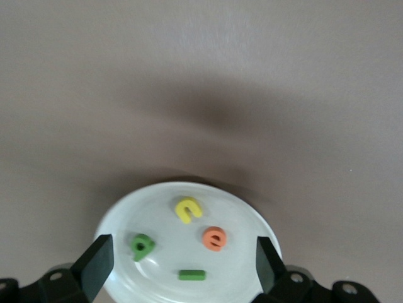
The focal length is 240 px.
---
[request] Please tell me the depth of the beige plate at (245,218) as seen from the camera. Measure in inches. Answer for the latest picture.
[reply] ~9.9 inches
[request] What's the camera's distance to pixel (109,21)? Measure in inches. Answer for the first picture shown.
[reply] ~8.3 inches
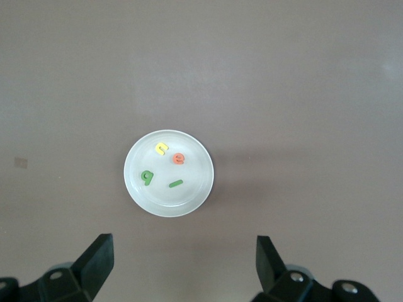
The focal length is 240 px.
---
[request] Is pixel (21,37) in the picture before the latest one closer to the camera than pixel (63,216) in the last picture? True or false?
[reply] true
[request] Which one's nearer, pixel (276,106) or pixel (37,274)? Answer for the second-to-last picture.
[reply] pixel (276,106)
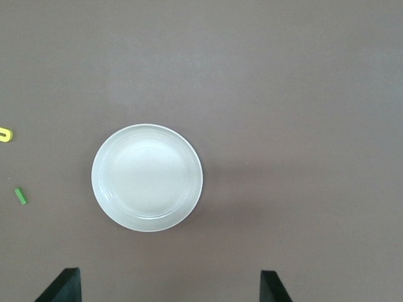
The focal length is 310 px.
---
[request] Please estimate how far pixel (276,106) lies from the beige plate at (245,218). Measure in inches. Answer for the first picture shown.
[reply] ~4.6 inches
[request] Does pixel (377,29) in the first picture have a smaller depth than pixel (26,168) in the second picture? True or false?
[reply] true
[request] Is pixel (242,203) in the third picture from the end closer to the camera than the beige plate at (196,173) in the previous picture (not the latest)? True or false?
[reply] true
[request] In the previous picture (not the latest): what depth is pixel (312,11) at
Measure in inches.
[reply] ~19.9 inches
